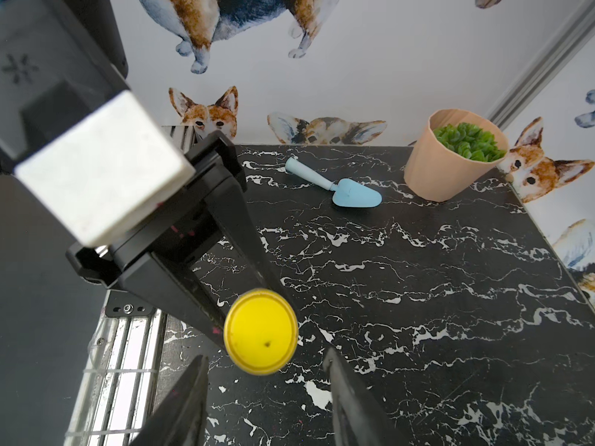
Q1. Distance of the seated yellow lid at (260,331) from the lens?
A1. Approx. 11.2 cm

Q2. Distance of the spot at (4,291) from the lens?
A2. Approx. 33.1 cm

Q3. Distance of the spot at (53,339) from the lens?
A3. Approx. 31.4 cm

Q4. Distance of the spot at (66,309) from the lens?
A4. Approx. 33.5 cm

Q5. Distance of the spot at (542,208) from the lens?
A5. Approx. 58.8 cm

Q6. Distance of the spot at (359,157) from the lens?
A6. Approx. 59.0 cm

